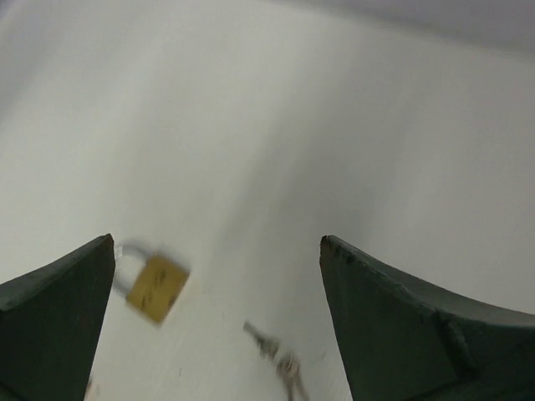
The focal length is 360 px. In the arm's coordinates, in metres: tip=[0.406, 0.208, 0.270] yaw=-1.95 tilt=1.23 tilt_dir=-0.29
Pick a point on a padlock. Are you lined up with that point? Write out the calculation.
Padlock: at (151, 296)
Where the gripper would land if lowered straight down: (277, 292)
Error right in the picture ≈ -0.141 m
Error up in the picture ≈ -0.002 m
Picture right, in the arm's axes = (cos(yaw), sin(yaw)) = (cos(-1.95), sin(-1.95)) = (-0.370, -0.929)
Picture up, in the arm's axes = (-sin(yaw), cos(yaw)) = (0.929, -0.370)
Move = error right * picture right + error up * picture up = -0.141 * (-0.370, -0.929) + (-0.002) * (0.929, -0.370) = (0.050, 0.132) m
New position = tip + move = (0.406, 0.208) + (0.050, 0.132) = (0.456, 0.340) m
Length of the move = sqrt(0.050^2 + 0.132^2) = 0.141 m
Lined up (within 0.02 m)? 0.141 >= 0.02, so no
